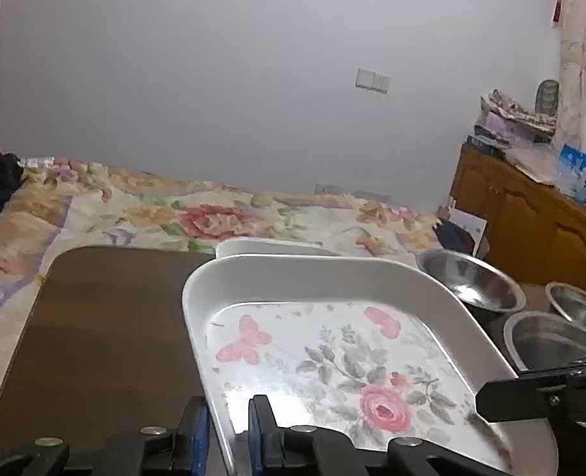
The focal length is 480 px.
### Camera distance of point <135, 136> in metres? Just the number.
2.11

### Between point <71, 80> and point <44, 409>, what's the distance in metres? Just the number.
2.05

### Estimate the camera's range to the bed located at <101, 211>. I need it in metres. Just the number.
1.19

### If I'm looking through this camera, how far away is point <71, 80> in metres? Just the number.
1.93

